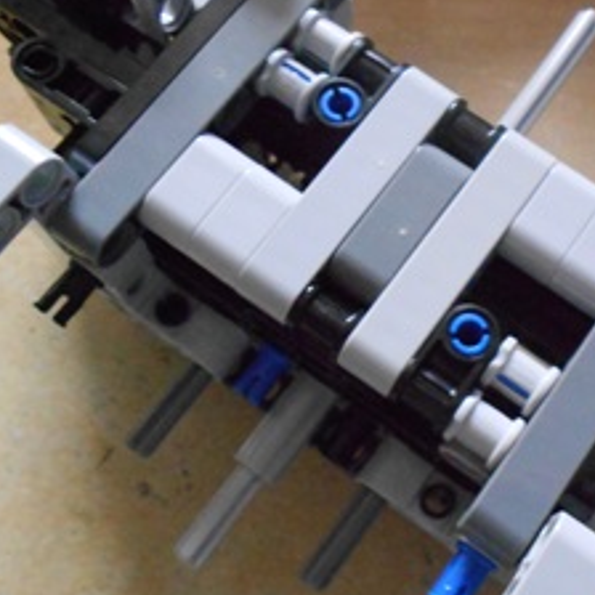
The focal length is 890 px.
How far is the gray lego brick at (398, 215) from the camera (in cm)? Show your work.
Edges: (448, 154), (342, 293)
Physical size ≈ 2.3 cm
Apparent size = √((448 - 342)² + (293 - 154)²) = 175 px
Depth = focal length · physical size / apparent size = 890 · 2.3 / 175 = 11.7 cm
